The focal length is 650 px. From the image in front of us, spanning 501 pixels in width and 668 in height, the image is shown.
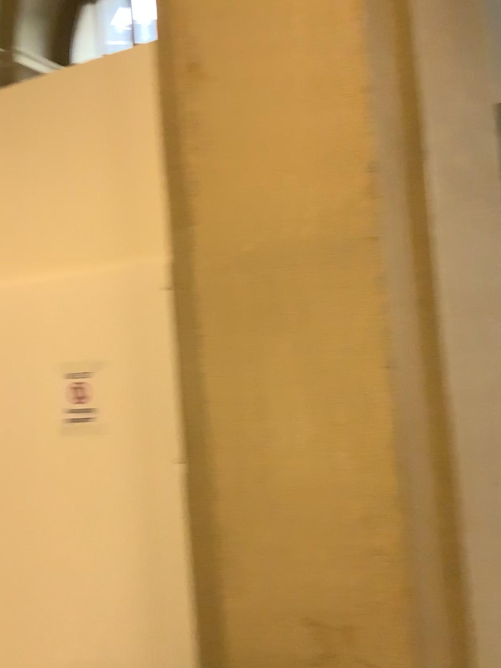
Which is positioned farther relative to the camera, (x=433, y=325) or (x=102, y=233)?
(x=102, y=233)

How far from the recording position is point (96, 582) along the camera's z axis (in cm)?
307

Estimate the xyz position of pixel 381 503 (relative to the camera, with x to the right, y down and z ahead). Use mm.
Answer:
(324, 417, 1601)

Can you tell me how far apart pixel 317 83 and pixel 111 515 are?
2.18m

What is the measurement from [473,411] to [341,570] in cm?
58

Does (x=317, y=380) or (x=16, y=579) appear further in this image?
(x=16, y=579)

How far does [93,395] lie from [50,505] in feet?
2.00

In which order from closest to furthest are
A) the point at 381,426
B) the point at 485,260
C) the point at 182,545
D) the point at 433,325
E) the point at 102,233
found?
1. the point at 381,426
2. the point at 433,325
3. the point at 485,260
4. the point at 182,545
5. the point at 102,233

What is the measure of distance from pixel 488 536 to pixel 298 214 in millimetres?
1038

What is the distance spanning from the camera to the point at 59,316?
10.5 feet

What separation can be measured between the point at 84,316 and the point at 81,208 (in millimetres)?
528

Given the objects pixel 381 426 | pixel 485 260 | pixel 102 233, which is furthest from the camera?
pixel 102 233

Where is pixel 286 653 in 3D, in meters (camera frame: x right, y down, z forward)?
(0.09, 0.84, 1.70)

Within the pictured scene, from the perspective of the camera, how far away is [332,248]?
65.4 inches

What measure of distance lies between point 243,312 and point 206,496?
57cm

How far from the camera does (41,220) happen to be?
10.8 ft

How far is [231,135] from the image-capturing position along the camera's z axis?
1.79 m

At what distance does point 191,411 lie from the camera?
2.07 meters

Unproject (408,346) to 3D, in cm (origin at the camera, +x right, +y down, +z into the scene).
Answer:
(40, 3, 165)

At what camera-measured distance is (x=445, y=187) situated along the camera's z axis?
5.95ft

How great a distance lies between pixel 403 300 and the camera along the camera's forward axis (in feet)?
5.41

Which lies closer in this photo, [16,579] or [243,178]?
[243,178]

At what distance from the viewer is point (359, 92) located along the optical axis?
1.64 meters
